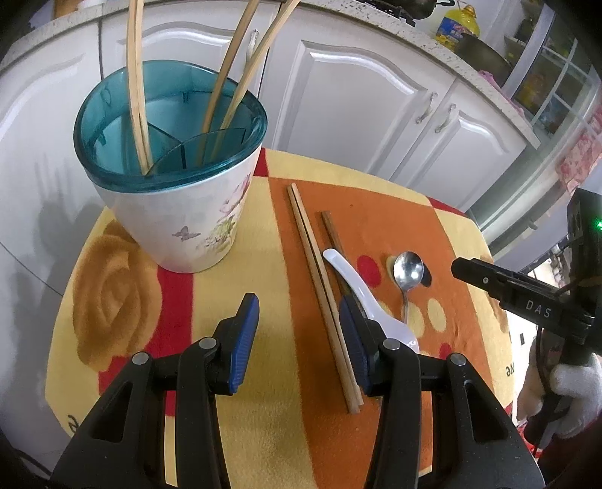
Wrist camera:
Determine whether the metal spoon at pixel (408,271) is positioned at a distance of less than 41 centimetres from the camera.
yep
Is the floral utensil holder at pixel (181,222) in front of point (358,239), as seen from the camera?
yep
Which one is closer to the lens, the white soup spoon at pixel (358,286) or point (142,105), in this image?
point (142,105)
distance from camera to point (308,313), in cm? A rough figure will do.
about 19 centimetres
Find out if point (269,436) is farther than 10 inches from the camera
nope
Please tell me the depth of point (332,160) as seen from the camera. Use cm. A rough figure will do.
about 63 centimetres
